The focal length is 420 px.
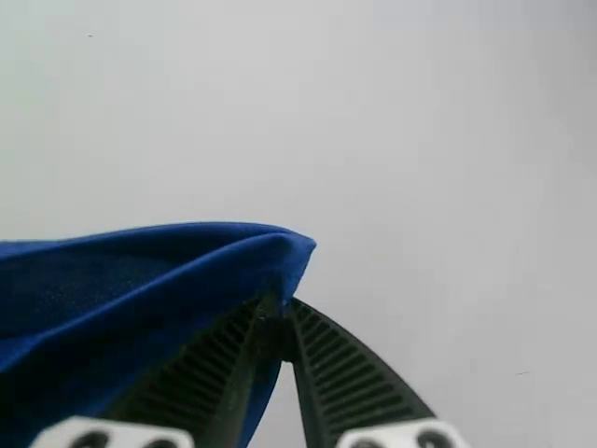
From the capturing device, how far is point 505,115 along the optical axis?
0.478 meters

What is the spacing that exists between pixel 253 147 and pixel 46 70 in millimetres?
270

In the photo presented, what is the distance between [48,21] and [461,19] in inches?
18.85

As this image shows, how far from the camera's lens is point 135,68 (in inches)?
19.05

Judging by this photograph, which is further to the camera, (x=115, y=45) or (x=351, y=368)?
(x=115, y=45)

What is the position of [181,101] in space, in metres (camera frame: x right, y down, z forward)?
(-0.141, -0.137, 0.469)

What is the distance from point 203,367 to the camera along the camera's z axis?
0.093m

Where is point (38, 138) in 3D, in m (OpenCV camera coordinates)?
(-0.305, -0.097, 0.478)

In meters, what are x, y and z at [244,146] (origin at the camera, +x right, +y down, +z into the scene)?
(-0.066, -0.082, 0.440)

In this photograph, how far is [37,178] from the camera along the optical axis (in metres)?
0.471

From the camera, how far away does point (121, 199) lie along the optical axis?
46.4 cm

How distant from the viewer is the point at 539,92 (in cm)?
48.6

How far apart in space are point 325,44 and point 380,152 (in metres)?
0.132

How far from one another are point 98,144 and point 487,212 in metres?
0.437

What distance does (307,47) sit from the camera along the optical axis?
0.454 metres

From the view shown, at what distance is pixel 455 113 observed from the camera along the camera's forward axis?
1.544ft

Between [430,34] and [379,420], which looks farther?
[430,34]

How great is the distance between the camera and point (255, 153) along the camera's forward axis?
17.19 inches

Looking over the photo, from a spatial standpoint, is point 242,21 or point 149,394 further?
point 242,21

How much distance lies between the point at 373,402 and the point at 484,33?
51.2 cm

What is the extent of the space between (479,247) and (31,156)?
0.505m
